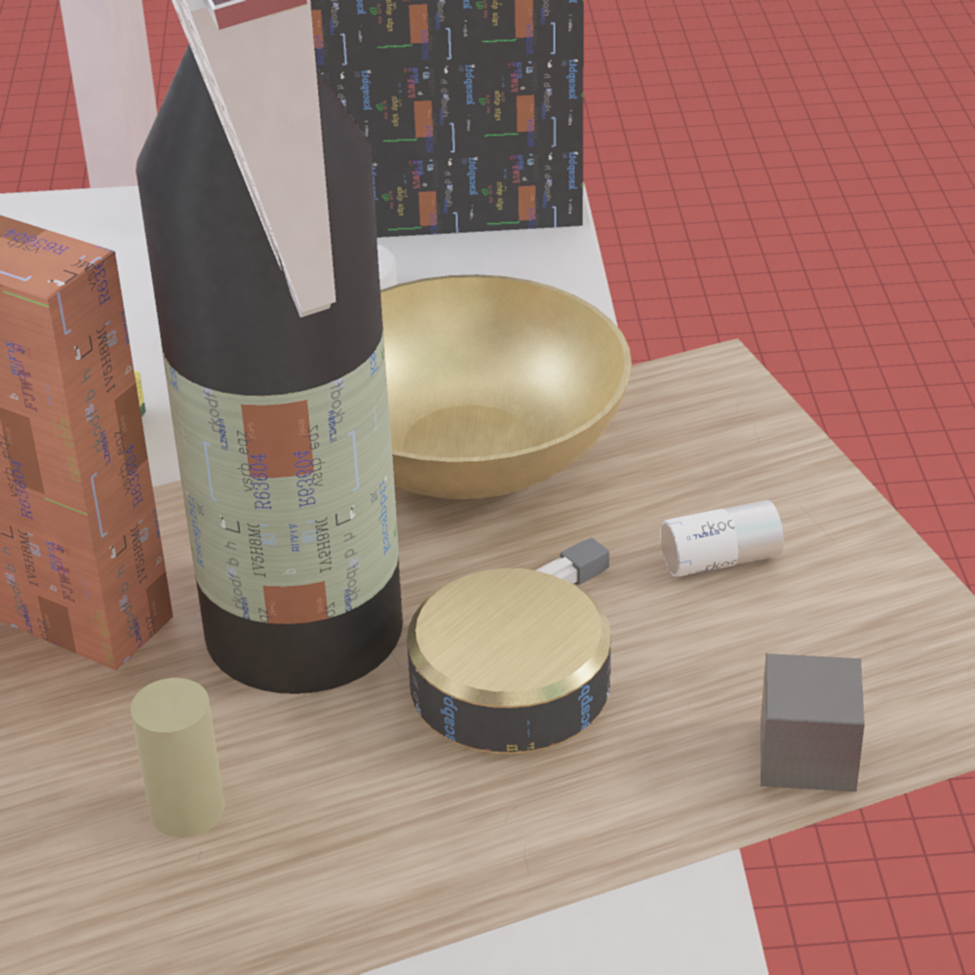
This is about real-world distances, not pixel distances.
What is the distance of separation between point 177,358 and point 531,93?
401 millimetres

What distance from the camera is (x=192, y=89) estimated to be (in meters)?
0.726

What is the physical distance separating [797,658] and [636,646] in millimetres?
88

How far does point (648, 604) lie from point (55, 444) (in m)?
0.271

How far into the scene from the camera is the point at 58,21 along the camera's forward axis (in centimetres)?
313.7

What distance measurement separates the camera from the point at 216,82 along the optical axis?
1.573 ft

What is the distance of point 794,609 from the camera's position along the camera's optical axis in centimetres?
90.4

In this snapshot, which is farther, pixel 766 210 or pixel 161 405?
pixel 766 210

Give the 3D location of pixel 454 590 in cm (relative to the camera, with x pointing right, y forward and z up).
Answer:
(-1.4, 86.7, -4.4)

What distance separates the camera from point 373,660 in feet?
2.878

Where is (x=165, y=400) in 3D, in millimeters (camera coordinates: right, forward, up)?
(-165, 1045, 45)

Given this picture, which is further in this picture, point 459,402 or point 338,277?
point 459,402

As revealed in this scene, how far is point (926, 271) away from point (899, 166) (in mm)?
265

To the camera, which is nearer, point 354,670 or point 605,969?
point 605,969

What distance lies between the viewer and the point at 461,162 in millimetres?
1142

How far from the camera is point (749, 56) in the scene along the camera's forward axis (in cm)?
298.4

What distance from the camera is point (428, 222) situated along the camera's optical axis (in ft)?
3.818
